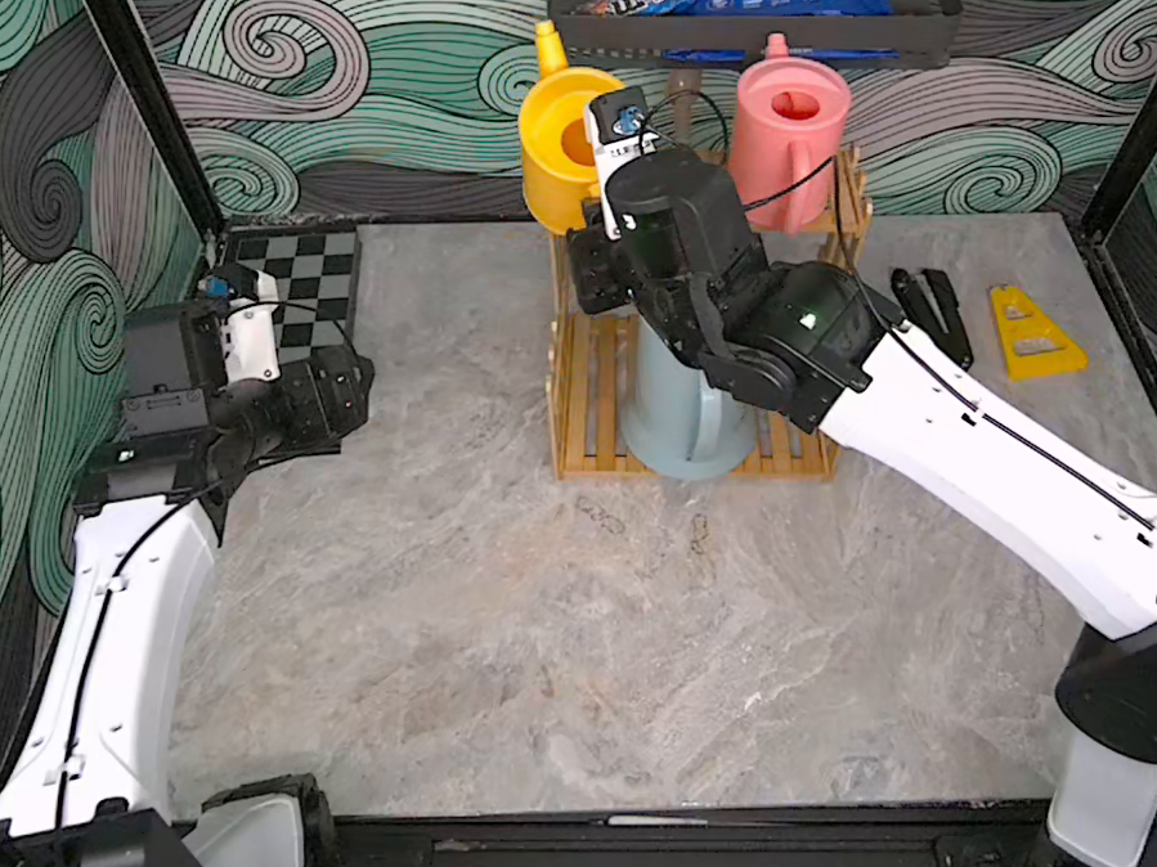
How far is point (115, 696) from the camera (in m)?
0.439
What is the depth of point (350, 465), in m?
1.002
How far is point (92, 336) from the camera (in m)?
1.007
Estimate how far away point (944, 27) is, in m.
0.906
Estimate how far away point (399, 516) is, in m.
0.968
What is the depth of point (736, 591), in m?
0.916
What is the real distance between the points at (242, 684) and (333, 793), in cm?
13.8
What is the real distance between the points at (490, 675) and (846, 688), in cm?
32.5
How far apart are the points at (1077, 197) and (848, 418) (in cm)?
93.6
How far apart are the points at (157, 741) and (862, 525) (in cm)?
69.4
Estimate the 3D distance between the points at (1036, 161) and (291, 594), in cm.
102.5
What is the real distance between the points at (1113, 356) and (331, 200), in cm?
100.3
